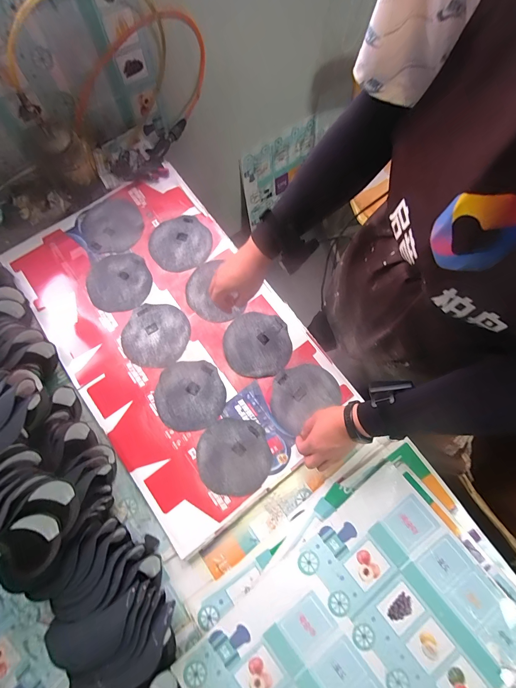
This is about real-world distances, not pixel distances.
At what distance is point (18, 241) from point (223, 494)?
31.01 inches

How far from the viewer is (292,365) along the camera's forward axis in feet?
2.187

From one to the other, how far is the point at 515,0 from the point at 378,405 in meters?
0.425

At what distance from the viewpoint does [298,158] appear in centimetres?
141.0

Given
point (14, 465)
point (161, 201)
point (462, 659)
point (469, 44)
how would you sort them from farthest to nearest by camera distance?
1. point (161, 201)
2. point (462, 659)
3. point (14, 465)
4. point (469, 44)

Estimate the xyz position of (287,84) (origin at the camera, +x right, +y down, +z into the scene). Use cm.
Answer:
(10.5, -93.4, 109.7)

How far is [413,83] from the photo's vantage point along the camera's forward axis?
0.309 metres

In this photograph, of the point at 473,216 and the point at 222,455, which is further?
the point at 222,455

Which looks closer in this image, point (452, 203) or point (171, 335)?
point (452, 203)

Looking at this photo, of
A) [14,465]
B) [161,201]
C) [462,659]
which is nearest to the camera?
[14,465]

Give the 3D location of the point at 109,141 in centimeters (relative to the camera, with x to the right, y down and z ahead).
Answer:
(-41.3, -56.3, 84.9)

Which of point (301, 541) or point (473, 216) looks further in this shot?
point (301, 541)

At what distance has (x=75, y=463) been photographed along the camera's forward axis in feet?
1.837

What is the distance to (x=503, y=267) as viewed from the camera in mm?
278

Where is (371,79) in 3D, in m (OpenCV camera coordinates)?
(0.111, -0.260, 0.300)

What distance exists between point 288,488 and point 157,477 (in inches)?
10.32

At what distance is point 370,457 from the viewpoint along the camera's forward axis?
2.052 ft

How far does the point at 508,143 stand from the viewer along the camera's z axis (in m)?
0.212

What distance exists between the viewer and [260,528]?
0.596 m

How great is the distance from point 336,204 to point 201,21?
2.496ft

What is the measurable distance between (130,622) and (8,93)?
105.2cm

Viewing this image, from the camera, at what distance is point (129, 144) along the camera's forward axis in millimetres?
862

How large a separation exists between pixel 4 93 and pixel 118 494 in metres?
0.890
